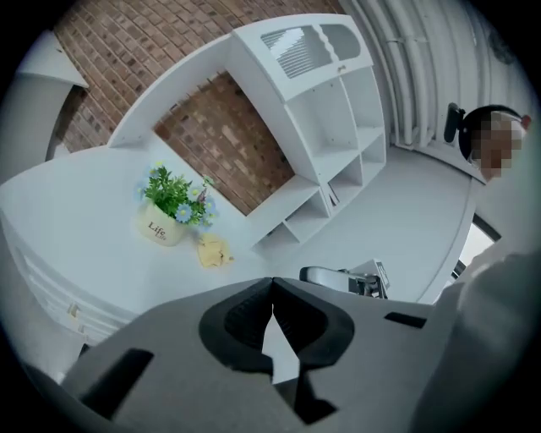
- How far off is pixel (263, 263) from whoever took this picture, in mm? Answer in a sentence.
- In camera coordinates, pixel (263, 263) has a depth of 732 millimeters.
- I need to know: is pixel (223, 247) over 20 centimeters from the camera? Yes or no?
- Yes
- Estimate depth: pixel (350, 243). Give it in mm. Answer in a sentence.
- The range from the camera to pixel (350, 243) is 885 millimeters.
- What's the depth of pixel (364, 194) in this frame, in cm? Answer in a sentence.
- Relative to the camera, pixel (364, 194) sits at a depth of 103.4 centimeters.
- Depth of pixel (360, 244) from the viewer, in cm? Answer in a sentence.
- Looking through the camera, pixel (360, 244) is about 83.9 centimeters away.
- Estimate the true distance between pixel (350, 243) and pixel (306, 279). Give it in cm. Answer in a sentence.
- The vector from pixel (350, 243) to pixel (306, 279) has a length of 95.5 centimeters.
